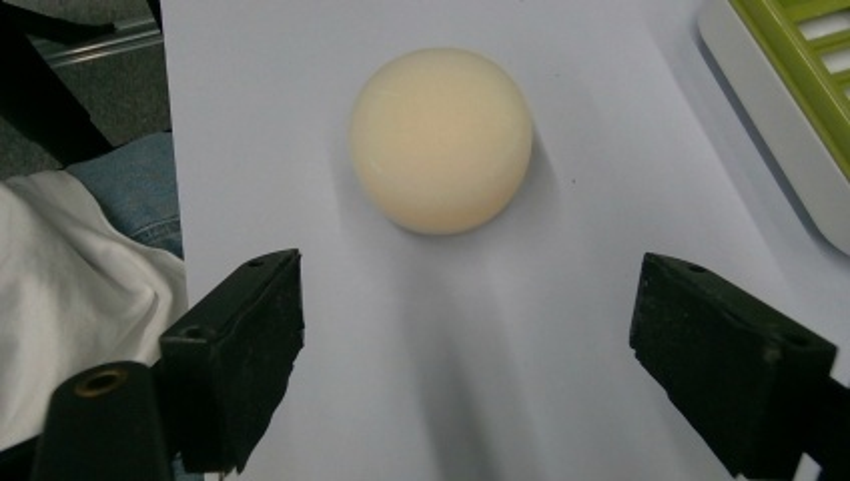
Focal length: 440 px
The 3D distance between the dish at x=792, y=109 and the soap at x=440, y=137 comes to 12 centimetres.
